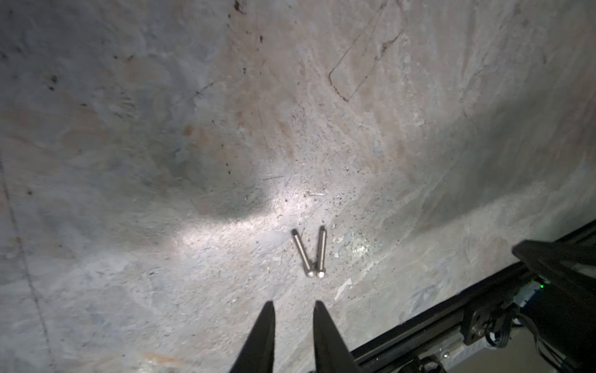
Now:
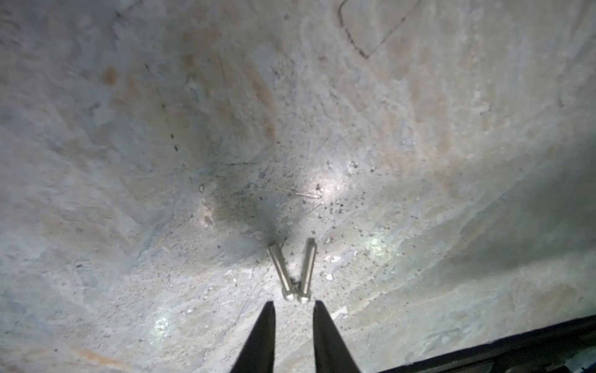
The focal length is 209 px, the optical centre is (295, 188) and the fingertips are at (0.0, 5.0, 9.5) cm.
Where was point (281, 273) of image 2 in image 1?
[303, 255]
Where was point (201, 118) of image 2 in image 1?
[247, 150]
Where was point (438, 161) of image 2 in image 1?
[399, 159]
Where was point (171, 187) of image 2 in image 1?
[225, 201]
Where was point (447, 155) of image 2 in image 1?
[404, 155]
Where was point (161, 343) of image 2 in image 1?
[210, 335]
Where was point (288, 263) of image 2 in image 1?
[306, 248]
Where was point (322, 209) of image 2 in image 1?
[328, 203]
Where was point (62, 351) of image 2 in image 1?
[128, 356]
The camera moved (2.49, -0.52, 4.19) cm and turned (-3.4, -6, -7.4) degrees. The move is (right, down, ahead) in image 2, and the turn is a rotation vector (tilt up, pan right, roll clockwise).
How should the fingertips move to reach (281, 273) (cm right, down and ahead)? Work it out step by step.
Same point in image 1: (303, 255)
Lens distortion: small
Without the rotation = (303, 255) rotated by (3.4, 6, 7.4) degrees = (317, 244)
Shift in x = 317 - 281 = 36 px
Pixels from centre = 317 - 295 = 22 px
Depth = (focal length * move right - pixels from centre * move ahead) / shift = (209 * 2.49 - 22 * 4.19) / 36 = (520.41 - 92.18) / 36 = 428.23 / 36 = 11.9 cm
Right of the camera: about -0.8 cm
Down from the camera: about 4.5 cm
Offset = (right, down, depth) - fingertips = (-0.8, 4.5, 11.9) - (0.0, 5.0, 9.5) = (-0.8, -0.5, 2.4) cm
Between the fingers? no
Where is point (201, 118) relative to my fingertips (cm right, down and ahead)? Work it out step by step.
Same point in image 1: (247, 150)
Lens distortion: small
Without the rotation = (247, 150) rotated by (3.4, 6, 7.4) degrees = (275, 133)
Shift in x = 275 - 201 = 74 px
Pixels from centre = 275 - 295 = -20 px
Depth = (focal length * move right - pixels from centre * move ahead) / shift = (209 * 2.49 - (-20) * 4.19) / 74 = (520.41 - (-83.8)) / 74 = 604.21 / 74 = 8.2 cm
Right of the camera: about -3.7 cm
Down from the camera: about -2.5 cm
Offset = (right, down, depth) - fingertips = (-3.7, -2.5, 8.2) - (0.0, 5.0, 9.5) = (-3.7, -7.5, -1.3) cm
Between the fingers? no
